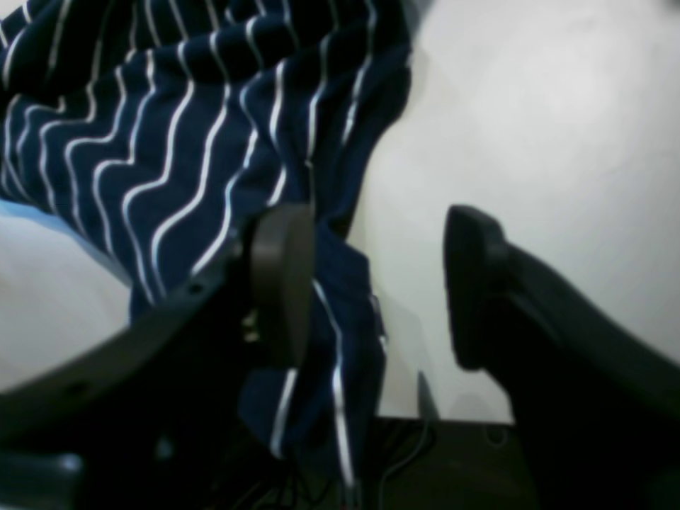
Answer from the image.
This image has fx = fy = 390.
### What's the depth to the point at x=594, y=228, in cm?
It's 18.5 centimeters away.

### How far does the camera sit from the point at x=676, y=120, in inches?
Estimated at 6.9 inches.

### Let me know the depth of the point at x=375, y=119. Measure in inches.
Somewhere near 9.0 inches.

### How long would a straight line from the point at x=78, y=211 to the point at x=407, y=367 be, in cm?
It comes to 23.9 centimeters.

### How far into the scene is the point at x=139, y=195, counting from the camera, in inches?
About 9.9 inches from the camera.

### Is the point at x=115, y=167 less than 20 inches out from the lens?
yes

